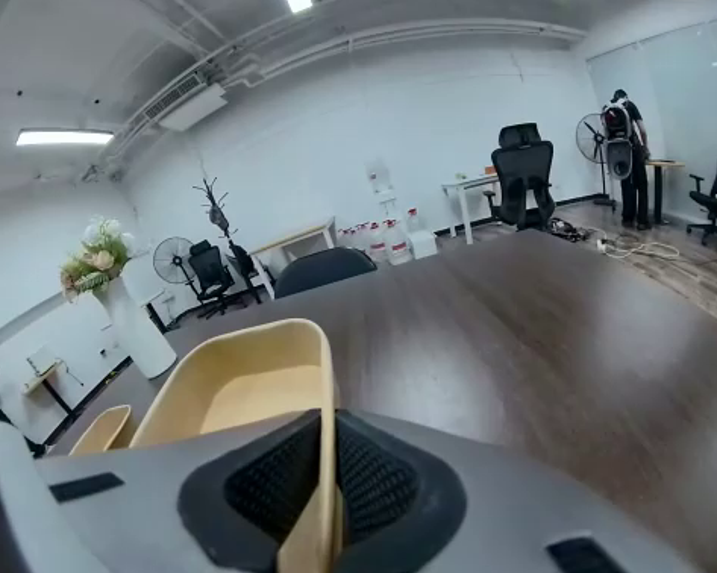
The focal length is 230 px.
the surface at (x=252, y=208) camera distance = 3.0 m
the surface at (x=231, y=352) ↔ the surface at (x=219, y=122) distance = 3.8 m
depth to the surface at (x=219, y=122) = 2.5 m
